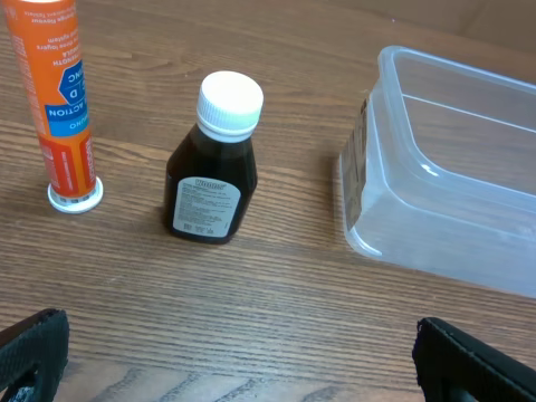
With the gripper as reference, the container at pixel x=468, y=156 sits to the right.
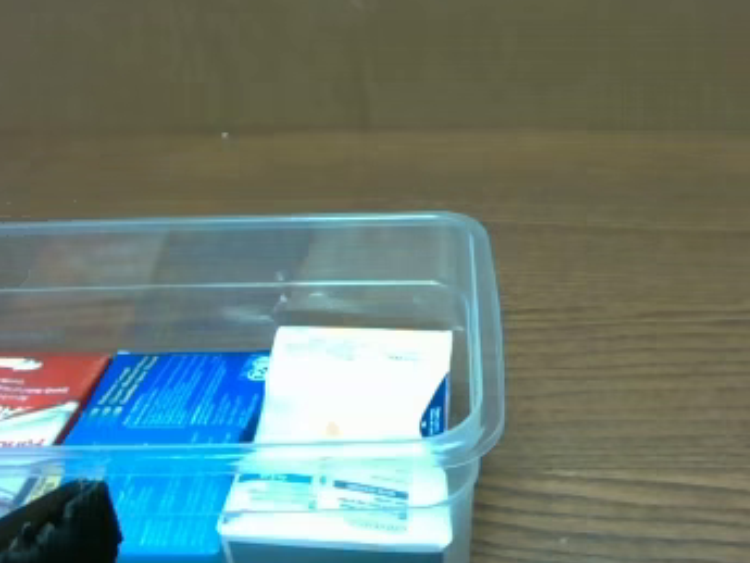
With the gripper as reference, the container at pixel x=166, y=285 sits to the left.
